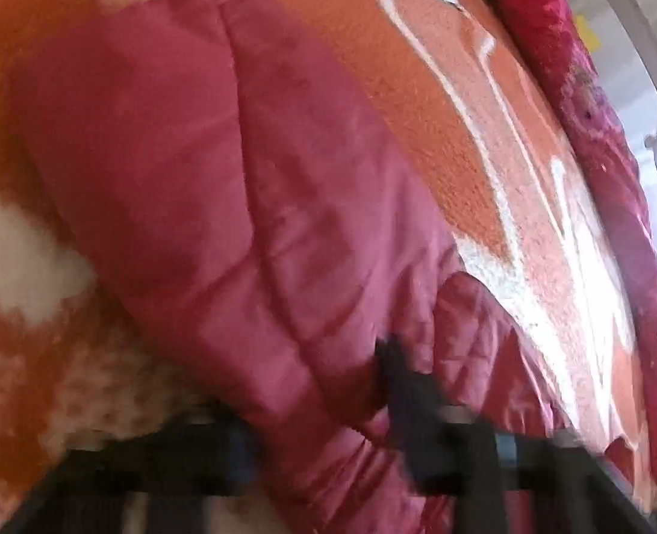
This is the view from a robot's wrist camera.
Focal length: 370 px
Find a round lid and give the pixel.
This photo doesn't show any round lid.

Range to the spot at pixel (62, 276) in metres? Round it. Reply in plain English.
The estimated depth of the spot at pixel (62, 276) from the camera is 0.08 m.

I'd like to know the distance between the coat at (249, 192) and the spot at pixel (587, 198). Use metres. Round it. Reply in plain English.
The distance separating the coat at (249, 192) and the spot at pixel (587, 198) is roughly 0.71 m.

